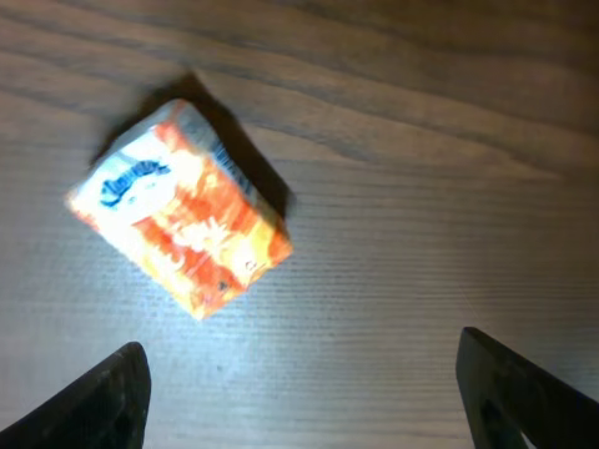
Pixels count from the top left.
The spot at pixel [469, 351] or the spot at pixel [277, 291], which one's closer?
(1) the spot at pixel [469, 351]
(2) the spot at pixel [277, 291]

1

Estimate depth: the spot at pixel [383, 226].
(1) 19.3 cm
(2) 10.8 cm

1

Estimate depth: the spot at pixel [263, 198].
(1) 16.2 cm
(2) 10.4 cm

1

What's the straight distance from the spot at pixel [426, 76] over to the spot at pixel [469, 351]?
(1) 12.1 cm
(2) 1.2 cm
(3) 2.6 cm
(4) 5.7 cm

1

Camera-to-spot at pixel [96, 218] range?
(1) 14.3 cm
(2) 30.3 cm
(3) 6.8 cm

1

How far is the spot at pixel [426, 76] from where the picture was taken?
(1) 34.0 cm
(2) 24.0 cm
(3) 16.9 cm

3

